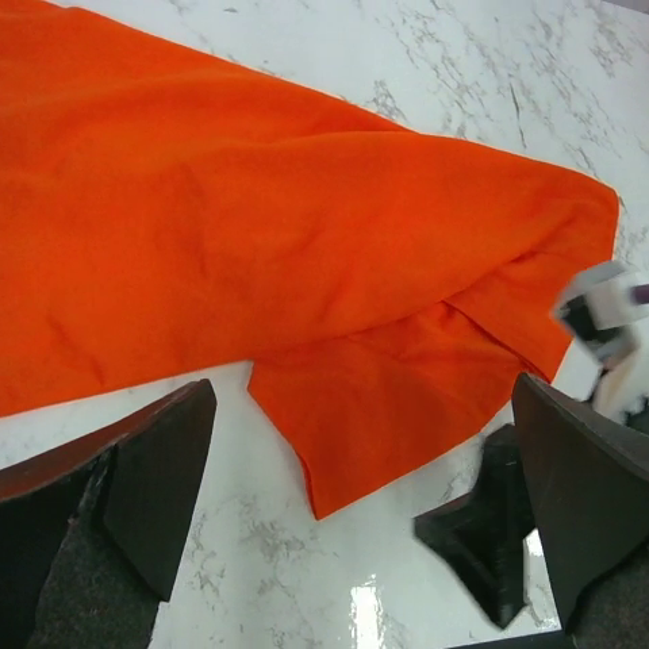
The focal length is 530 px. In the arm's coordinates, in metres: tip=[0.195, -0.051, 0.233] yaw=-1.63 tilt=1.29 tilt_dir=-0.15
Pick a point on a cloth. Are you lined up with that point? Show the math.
Cloth: pixel (162, 210)
Going straight down, the gripper lands at: (259, 483)
Offset right in the image ≈ -0.086 m
Offset up in the image ≈ 0.188 m
Image right, in the arm's axes = (cos(yaw), sin(yaw)) = (cos(-1.63), sin(-1.63)) = (-0.059, -0.998)
Image up, in the arm's axes = (-sin(yaw), cos(yaw)) = (0.998, -0.059)
Move = offset right · image right + offset up · image up = -0.086 · (-0.059, -0.998) + 0.188 · (0.998, -0.059) = (0.193, 0.075) m
Target = tip + move = (0.195, -0.051) + (0.193, 0.075) = (0.388, 0.024) m
Distance to move = √(0.193² + 0.075²) = 0.207 m
Lined up (within 0.02 m)? 0.207 ≥ 0.02, so no
